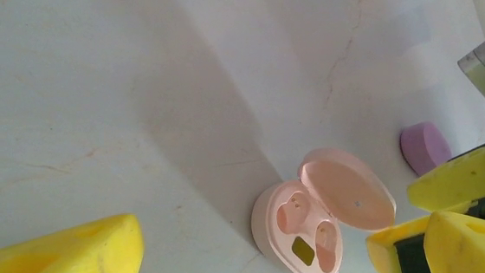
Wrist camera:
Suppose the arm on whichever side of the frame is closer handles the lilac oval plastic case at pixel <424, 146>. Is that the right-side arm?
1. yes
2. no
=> 1. yes
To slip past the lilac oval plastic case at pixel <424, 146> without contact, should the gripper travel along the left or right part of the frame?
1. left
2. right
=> 1. left
